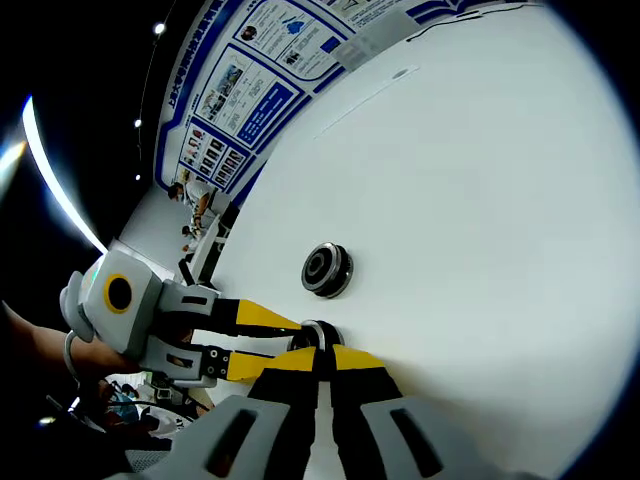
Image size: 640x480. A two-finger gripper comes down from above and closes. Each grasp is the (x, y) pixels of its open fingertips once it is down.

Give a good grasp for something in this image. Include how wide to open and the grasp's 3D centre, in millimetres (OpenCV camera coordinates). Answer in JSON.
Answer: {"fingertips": [[333, 238], [341, 304]], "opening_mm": 68, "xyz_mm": [11, 17, 171]}

